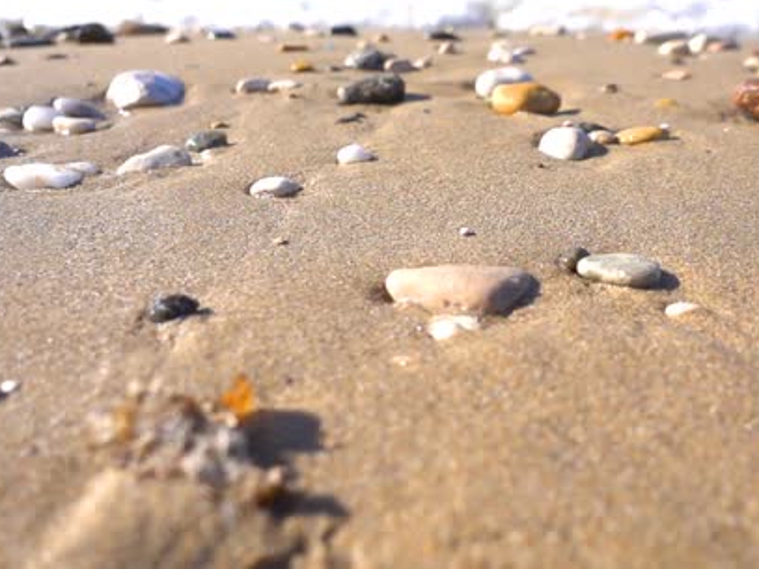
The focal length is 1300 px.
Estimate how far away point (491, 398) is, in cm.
41.4
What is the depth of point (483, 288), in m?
0.469
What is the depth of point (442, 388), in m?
0.418
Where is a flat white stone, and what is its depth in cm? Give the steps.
Position in the image: (620, 269)
Endpoints: (577, 265), (659, 273)
Apparent span = √((659 − 577)² + (273 − 265)²) = 82 px
Real span ≈ 3.1 cm
Distance from the camera = focal length × real span ÷ apparent span = 1300 × 3.1 ÷ 82 = 49.1 cm
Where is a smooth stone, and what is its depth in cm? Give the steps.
Position in the image: (459, 288)
Endpoints: (386, 288), (530, 288)
Apparent span = 530 − 386 = 144 px
Real span ≈ 5.2 cm
Distance from the camera = focal length × real span ÷ apparent span = 1300 × 5.2 ÷ 144 = 46.9 cm
